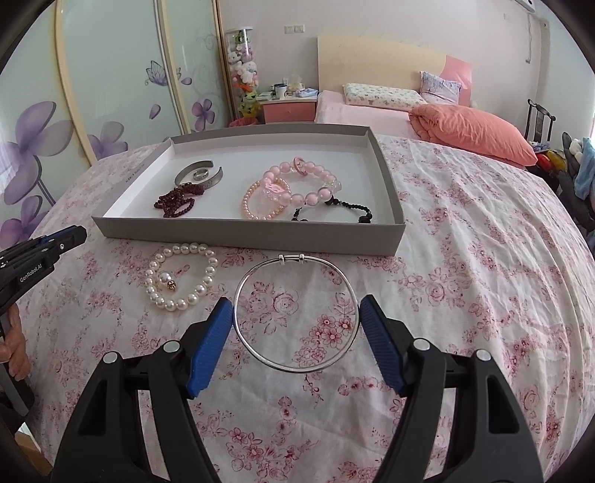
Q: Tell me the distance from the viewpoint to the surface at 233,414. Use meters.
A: Approx. 0.10 meters
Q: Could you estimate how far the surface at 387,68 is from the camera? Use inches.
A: Approx. 58 inches
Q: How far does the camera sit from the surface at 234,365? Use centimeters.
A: Approx. 12 centimeters
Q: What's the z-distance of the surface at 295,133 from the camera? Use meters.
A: Approx. 0.31 meters
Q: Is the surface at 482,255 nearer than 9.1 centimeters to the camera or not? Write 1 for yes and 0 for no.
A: 0
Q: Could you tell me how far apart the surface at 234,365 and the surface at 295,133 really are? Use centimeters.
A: Approx. 30 centimeters
